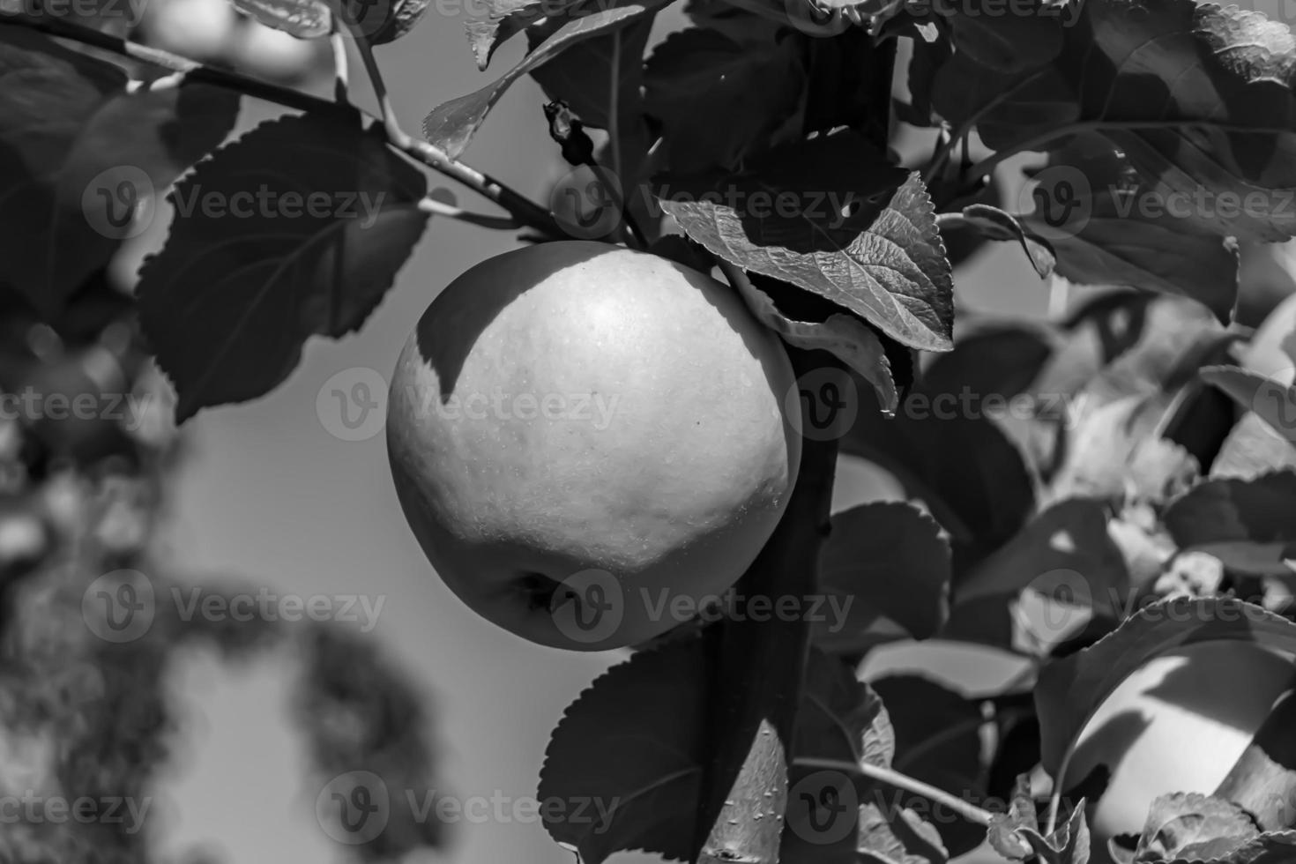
Of the leaf at (275, 254) and the apple at (589, 439), the one with the larger depth is the leaf.
The direct distance between the apple at (589, 439) and the leaf at (275, 254) works out to 10.2 centimetres.
The picture puts the spot at pixel (887, 265) at a depth of 35.7 centimetres.
The spot at pixel (339, 194) and the spot at pixel (887, 265) sit about 11.8 centimetres from each other.
From the look of it, the spot at pixel (339, 194) is 41.3 centimetres from the camera.
The camera sees the spot at pixel (636, 83) at a depth of 40.5 centimetres.
The z-distance from the camera to the spot at pixel (1144, 316) is 59.1 centimetres.
From the spot at pixel (636, 83) to the spot at pixel (1144, 316) it is 23.7 centimetres.
